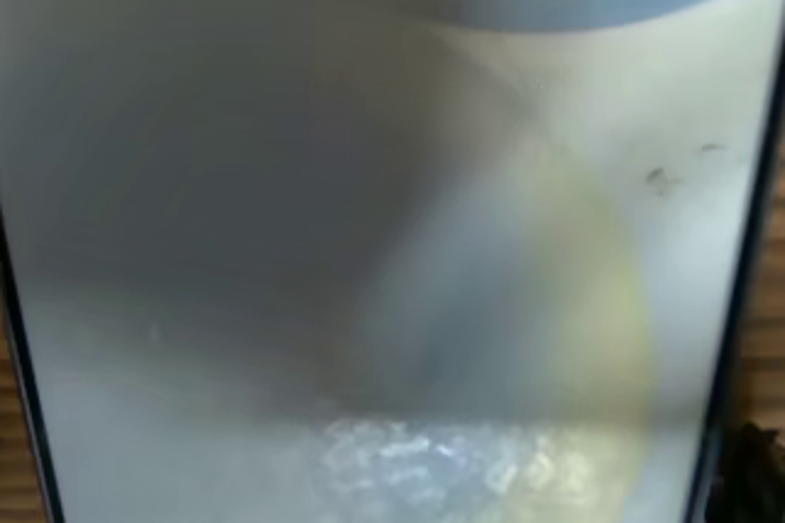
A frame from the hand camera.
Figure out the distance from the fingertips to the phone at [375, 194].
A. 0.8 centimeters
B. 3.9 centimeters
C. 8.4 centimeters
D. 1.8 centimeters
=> B
